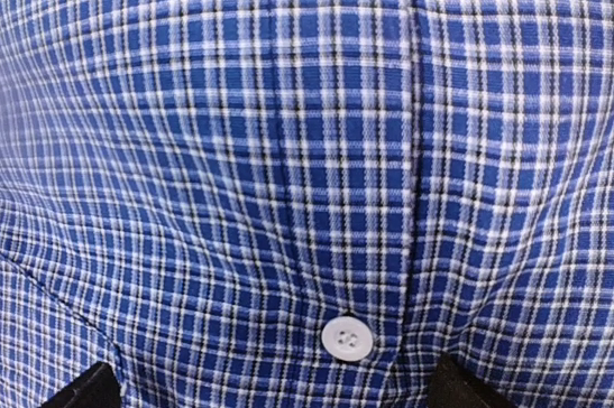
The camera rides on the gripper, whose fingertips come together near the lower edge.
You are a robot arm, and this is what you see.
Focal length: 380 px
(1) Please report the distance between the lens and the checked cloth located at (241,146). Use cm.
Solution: approximately 8.4 centimetres
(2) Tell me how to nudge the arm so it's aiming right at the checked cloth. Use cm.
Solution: 0.8 centimetres left / 6.2 centimetres up
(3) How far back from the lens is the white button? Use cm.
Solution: approximately 9.5 centimetres
